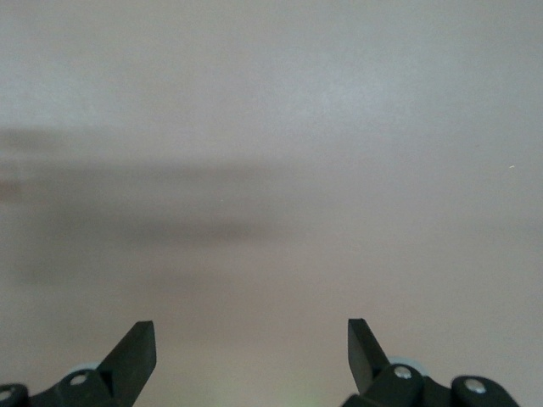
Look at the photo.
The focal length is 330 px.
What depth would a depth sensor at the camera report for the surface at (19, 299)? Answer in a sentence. The distance between the camera and the surface at (19, 299) comes out to 60.5 centimetres.
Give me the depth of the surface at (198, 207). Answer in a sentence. In camera coordinates, the surface at (198, 207) has a depth of 55.0 centimetres.
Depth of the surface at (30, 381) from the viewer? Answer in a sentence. The surface at (30, 381) lies at roughly 64.8 centimetres from the camera.
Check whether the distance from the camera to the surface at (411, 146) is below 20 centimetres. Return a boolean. False
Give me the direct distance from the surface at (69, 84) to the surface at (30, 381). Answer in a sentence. The actual distance between the surface at (69, 84) and the surface at (30, 381) is close to 58.1 centimetres.
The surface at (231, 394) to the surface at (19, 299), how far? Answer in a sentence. From the surface at (231, 394) to the surface at (19, 299) it is 43.8 centimetres.
